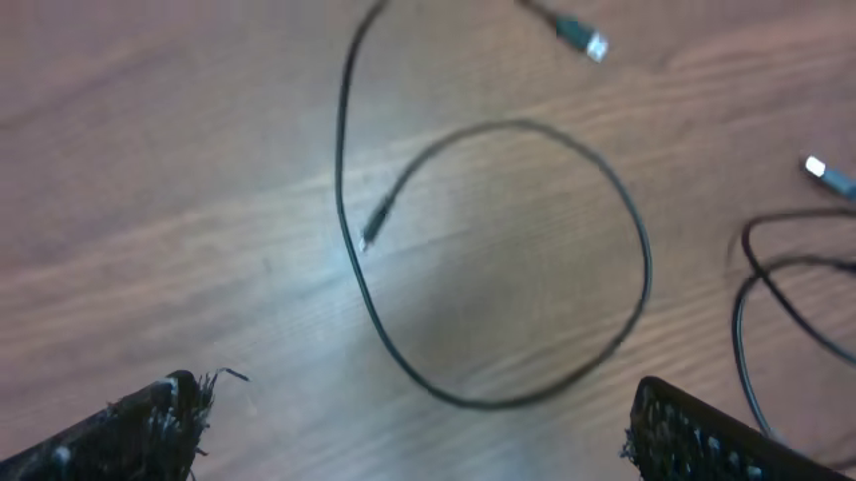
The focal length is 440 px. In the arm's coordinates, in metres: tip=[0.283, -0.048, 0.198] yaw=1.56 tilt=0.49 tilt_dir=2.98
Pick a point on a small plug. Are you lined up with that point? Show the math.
Small plug: at (381, 211)
Going straight down, the gripper lands at: (400, 305)
Offset right in the picture ≈ -0.015 m
Offset up in the picture ≈ 0.066 m
Picture right, in the arm's axes = (cos(yaw), sin(yaw)) = (cos(1.56), sin(1.56)) = (0.011, 1.000)
Picture up, in the arm's axes = (-sin(yaw), cos(yaw)) = (-1.000, 0.011)
Move = offset right × picture right + offset up × picture up = -0.015 × (0.011, 1.000) + 0.066 × (-1.000, 0.011) = (-0.066, -0.014) m
Goal = tip + move = (0.283, -0.048) + (-0.066, -0.014) = (0.217, -0.062) m
Length of the move = √((-0.066)² + (-0.014)²) = 0.067 m
Lined up (within 0.02 m)? 0.067 ≥ 0.02, so no
